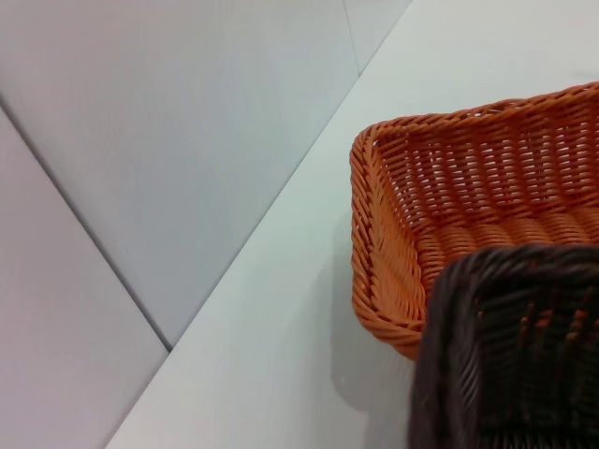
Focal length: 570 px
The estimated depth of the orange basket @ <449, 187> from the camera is 43.9 cm.
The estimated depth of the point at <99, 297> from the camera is 36.6 cm.
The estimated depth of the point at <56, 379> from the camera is 34.7 cm.
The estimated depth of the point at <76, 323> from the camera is 35.3 cm.
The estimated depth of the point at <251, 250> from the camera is 50.6 cm.
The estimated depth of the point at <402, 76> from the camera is 64.8 cm.
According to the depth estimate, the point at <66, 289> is 34.1 cm from the camera.
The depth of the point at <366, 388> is 37.3 cm.
